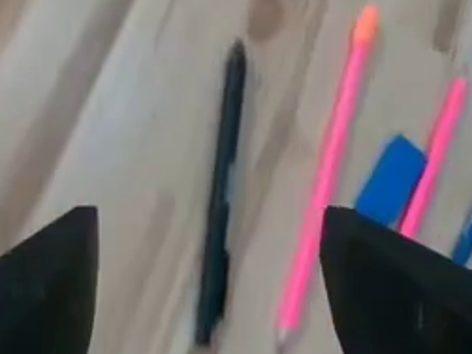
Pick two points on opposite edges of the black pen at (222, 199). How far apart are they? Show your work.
Actual span: about 14.5 cm
Edge pixels: (207, 346), (239, 43)
Apparent span = sqrt((239 - 207)^2 + (346 - 43)^2) = 305 px
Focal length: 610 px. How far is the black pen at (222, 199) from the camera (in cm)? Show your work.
Distance = focal length * actual span / apparent span = 610 * 14.5 / 305 = 29.0 cm
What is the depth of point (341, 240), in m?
0.10
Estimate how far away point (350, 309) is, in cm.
9.3
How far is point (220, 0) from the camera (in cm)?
31.0
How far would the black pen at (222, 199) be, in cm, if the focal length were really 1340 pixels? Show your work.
Distance = focal length * actual span / apparent span = 1340 * 14.5 / 305 = 63.7 cm
